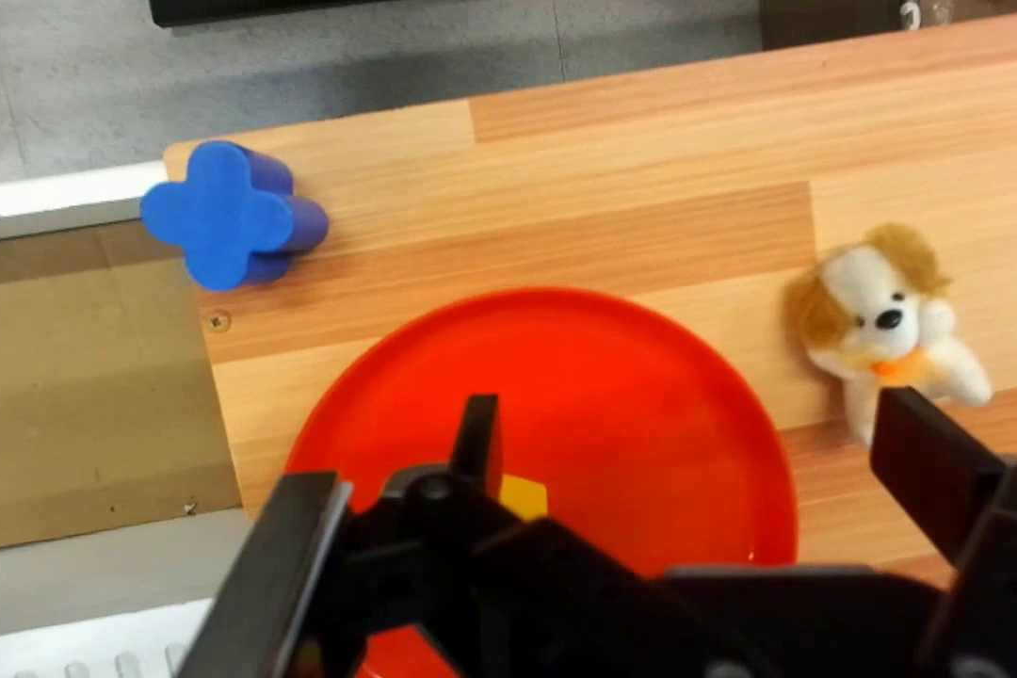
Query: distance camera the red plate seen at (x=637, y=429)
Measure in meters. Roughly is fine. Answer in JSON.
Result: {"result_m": 0.26}
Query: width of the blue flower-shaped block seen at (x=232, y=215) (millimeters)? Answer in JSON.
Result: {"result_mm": 46}
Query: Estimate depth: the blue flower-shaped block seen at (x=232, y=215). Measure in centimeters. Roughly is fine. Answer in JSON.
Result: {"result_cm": 20}
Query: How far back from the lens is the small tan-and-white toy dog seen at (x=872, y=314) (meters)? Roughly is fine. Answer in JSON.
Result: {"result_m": 0.22}
